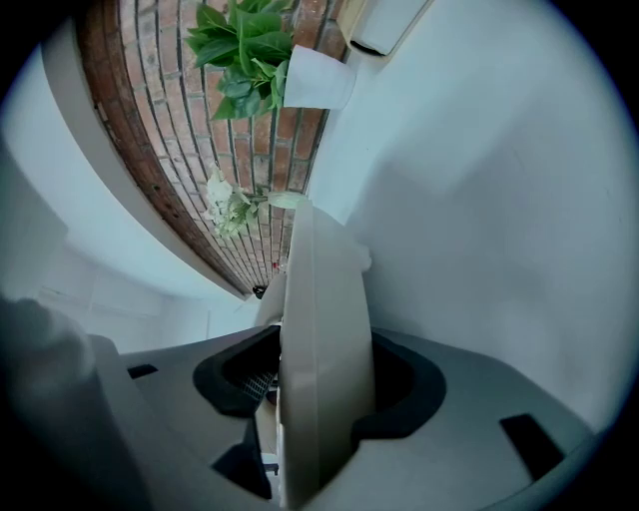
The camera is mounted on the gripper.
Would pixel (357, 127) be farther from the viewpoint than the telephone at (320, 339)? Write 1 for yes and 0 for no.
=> 1
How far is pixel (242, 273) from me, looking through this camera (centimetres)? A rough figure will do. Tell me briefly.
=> From where the picture was taken, pixel (242, 273) is about 149 cm away.
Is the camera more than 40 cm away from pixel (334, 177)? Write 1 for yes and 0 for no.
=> 0
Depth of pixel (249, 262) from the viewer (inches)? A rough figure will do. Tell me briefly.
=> From the lens, pixel (249, 262) is about 47 in away.
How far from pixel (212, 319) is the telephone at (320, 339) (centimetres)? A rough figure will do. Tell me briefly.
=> The distance separating the telephone at (320, 339) and pixel (212, 319) is roughly 324 cm.
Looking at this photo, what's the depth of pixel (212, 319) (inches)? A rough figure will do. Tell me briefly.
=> Pixel (212, 319) sits 92 in from the camera.
